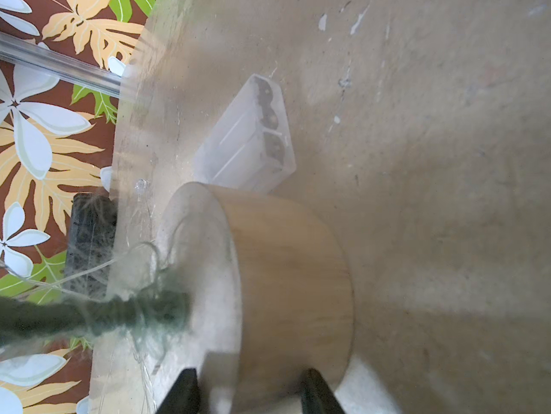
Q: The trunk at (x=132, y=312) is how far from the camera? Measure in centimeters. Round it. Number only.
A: 10
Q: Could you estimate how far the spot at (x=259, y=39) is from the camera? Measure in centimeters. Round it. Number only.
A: 19
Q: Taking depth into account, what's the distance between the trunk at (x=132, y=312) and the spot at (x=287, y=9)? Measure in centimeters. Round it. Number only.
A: 16
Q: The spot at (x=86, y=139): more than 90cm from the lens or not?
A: no
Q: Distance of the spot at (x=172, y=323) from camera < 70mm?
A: no
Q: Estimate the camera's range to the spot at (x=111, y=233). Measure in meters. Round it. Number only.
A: 0.50
